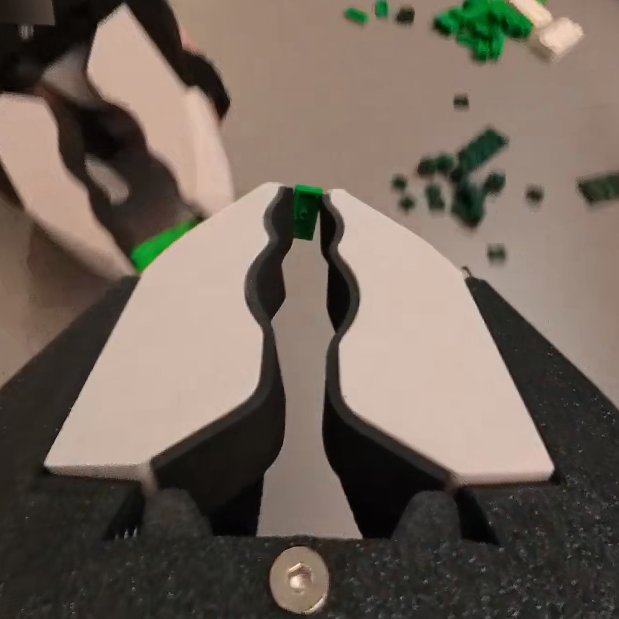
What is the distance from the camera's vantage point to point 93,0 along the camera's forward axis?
0.171 meters

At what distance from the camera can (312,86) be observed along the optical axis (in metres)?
0.298

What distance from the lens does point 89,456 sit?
0.222 ft

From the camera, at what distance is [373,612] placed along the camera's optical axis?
0.172 feet

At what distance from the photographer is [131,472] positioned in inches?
2.62

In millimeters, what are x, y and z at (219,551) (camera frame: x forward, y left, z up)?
(56, 9, -24)

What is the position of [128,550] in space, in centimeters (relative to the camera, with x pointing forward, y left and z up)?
(5.6, 1.9, -2.3)

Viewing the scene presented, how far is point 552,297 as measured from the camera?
25.7cm

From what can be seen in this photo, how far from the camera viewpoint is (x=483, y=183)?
0.279 metres

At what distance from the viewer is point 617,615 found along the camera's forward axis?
57mm

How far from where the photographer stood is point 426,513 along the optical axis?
2.47 inches

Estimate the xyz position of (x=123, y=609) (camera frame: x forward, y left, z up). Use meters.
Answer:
(0.052, 0.017, -0.027)
